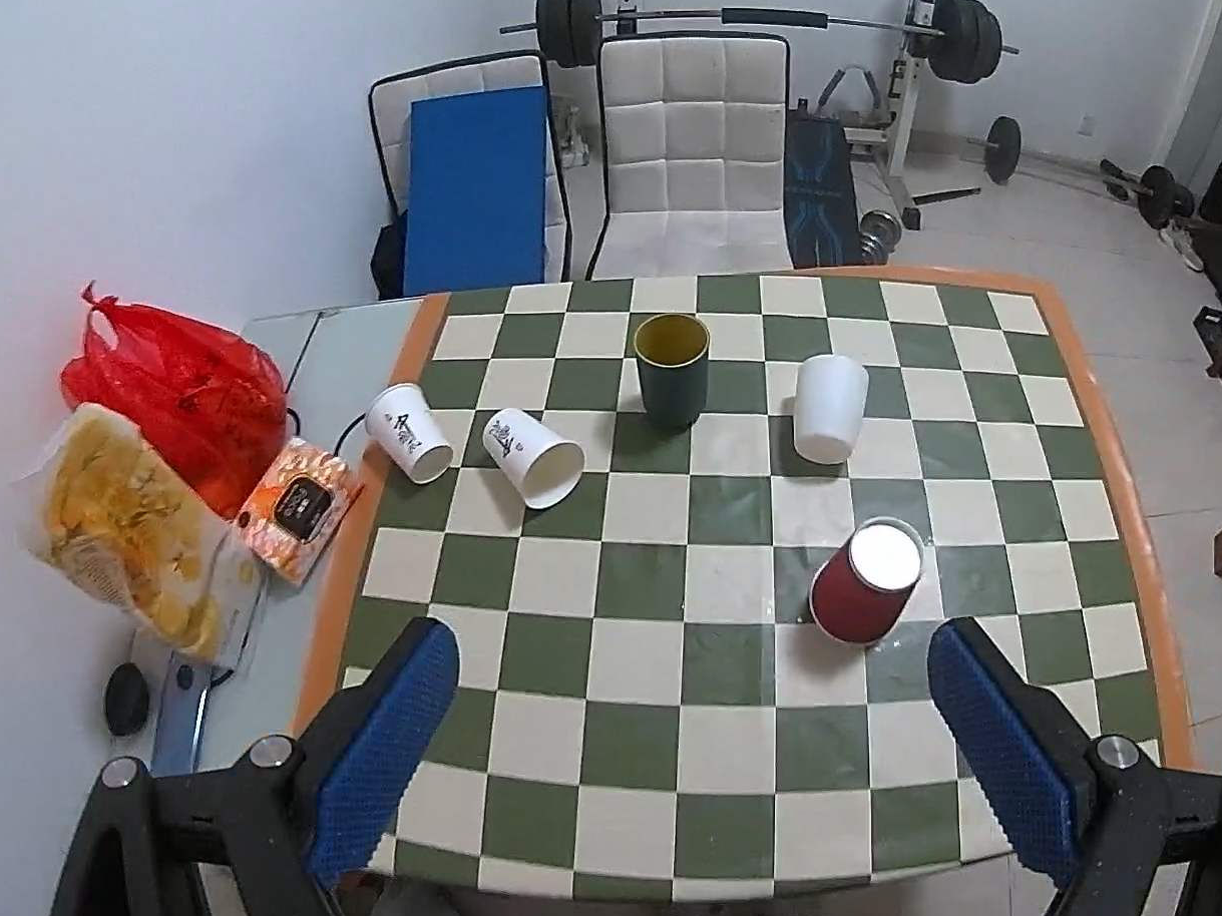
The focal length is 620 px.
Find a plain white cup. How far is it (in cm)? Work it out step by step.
Position in the image: (833, 384)
Edges: (823, 463), (835, 354)
Size in pixels = sqrt((835 - 823)**2 + (463 - 354)**2) = 110 px
Real size ~ 10.9 cm
Depth = focal length * real size / size in pixels = 620 * 10.9 / 110 = 61.4 cm
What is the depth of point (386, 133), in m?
1.10
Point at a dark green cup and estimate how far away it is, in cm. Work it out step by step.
Position in the image: (672, 343)
Edges: (671, 314), (671, 428)
Size in pixels = 428 - 314 = 114 px
Real size ~ 11.7 cm
Depth = focal length * real size / size in pixels = 620 * 11.7 / 114 = 63.6 cm
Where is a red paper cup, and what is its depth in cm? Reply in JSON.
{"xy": [861, 591], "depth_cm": 44.9}
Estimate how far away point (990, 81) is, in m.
2.06
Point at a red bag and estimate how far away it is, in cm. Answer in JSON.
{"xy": [197, 388], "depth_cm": 51.4}
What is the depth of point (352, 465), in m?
0.63
